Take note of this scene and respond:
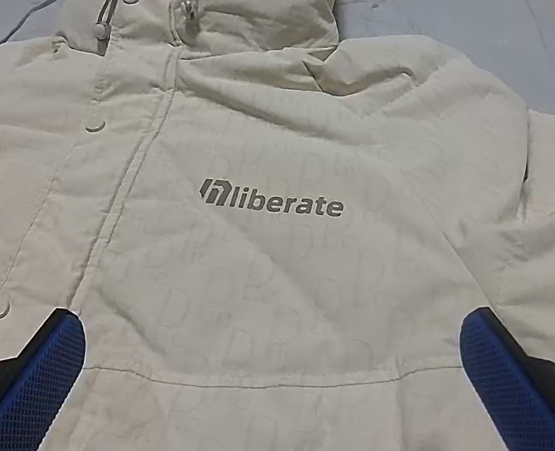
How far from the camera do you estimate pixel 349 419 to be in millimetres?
188

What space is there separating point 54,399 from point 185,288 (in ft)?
0.476

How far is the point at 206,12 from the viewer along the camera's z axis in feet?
1.050

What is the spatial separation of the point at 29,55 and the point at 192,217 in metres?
0.273

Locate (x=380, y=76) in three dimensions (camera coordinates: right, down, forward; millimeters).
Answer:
(73, -104, 307)

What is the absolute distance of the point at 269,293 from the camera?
0.230 metres

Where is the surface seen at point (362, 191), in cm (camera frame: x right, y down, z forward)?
(4.8, -1.9, 25.6)

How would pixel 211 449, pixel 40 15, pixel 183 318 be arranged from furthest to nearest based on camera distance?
pixel 40 15 > pixel 183 318 > pixel 211 449

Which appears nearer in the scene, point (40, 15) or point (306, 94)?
point (306, 94)

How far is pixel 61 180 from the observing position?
28.4cm

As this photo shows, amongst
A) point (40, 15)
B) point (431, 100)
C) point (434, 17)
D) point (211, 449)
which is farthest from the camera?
point (40, 15)

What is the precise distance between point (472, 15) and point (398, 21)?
9.3cm

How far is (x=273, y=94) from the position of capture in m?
0.307

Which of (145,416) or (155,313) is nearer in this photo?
(145,416)

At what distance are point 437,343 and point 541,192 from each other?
0.401 ft

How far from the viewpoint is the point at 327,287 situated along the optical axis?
0.746 feet

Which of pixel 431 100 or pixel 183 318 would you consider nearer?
pixel 183 318

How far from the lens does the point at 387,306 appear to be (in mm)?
216

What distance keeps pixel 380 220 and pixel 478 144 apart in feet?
0.296

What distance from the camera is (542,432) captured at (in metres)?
0.068

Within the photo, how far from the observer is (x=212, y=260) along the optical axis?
24.3cm

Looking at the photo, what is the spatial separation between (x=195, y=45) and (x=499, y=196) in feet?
0.800

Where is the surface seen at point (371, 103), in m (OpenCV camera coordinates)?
(0.064, -0.082, 0.297)
